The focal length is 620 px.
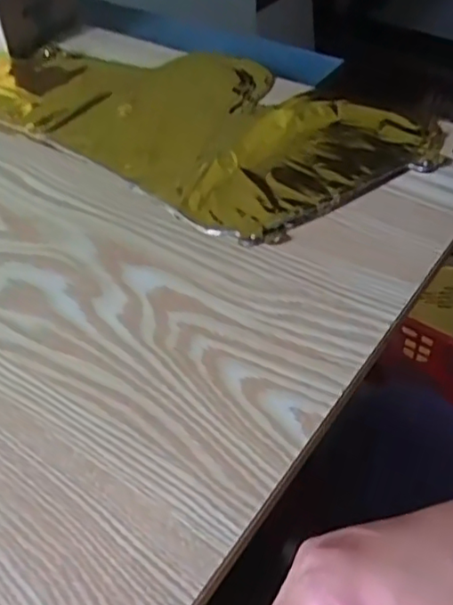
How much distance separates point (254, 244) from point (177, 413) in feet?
0.479

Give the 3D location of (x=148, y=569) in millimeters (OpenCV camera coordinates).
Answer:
(-36, 121, 278)

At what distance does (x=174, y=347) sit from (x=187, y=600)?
14.8 centimetres

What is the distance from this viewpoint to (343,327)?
372mm

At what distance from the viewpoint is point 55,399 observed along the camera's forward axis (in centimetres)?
35.0

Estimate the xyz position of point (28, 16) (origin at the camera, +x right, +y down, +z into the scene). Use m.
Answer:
(-0.211, -0.305, 0.663)

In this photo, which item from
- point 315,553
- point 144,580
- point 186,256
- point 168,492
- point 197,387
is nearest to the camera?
point 315,553

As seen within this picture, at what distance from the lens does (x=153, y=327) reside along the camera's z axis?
384 mm

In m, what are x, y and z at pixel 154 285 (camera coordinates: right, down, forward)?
(-0.048, -0.011, 0.412)

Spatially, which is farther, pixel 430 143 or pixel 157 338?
pixel 430 143

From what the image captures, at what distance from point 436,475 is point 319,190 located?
0.310 metres

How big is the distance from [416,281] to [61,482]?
0.247 m

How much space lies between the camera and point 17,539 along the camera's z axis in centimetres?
29.3

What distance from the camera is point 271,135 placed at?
0.514 m

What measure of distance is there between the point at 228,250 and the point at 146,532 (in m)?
0.206

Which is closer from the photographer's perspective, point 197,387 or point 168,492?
point 168,492

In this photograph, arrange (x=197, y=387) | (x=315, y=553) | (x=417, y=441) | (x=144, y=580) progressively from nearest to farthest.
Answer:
1. (x=315, y=553)
2. (x=144, y=580)
3. (x=197, y=387)
4. (x=417, y=441)

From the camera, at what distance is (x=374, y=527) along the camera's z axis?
0.237 metres

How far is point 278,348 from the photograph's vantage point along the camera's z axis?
364 mm

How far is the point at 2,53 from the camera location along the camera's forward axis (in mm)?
659

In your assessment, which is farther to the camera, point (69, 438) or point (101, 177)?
point (101, 177)

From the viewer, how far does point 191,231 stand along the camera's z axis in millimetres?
446

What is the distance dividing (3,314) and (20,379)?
59mm
